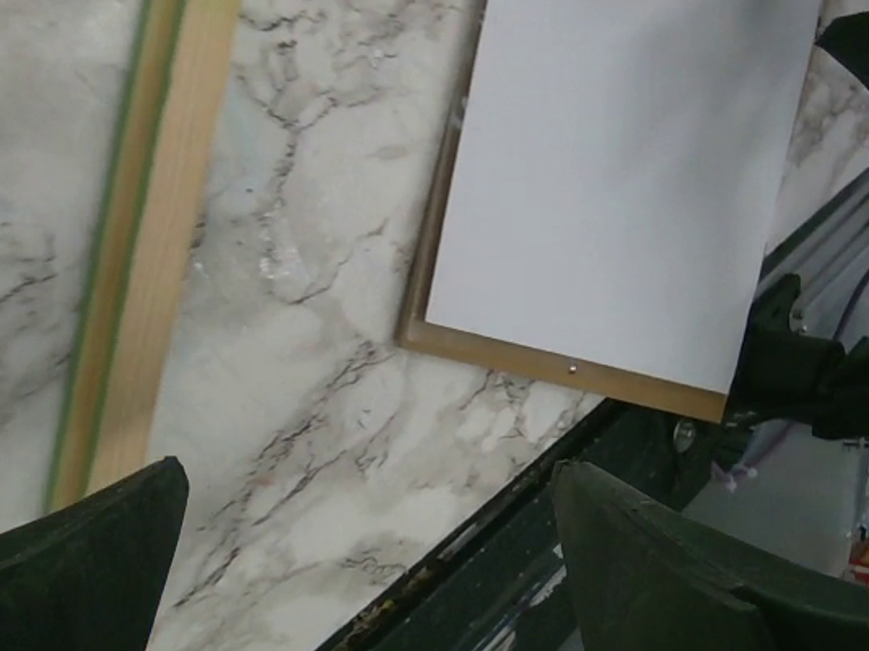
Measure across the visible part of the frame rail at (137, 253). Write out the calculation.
Real size ≈ 2.8 cm
Endpoints: (94, 245), (185, 263)
Size in pixels = √((185 − 94)² + (263 − 245)²) = 93 px
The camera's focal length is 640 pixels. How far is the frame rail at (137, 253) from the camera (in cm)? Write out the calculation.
Depth = focal length × real size ÷ size in pixels = 640 × 2.8 ÷ 93 = 19.3 cm
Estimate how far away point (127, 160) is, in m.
0.182
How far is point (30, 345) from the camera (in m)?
0.184
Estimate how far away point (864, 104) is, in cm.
53.8
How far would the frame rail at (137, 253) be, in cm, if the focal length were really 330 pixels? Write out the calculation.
Depth = focal length × real size ÷ size in pixels = 330 × 2.8 ÷ 93 = 9.9 cm
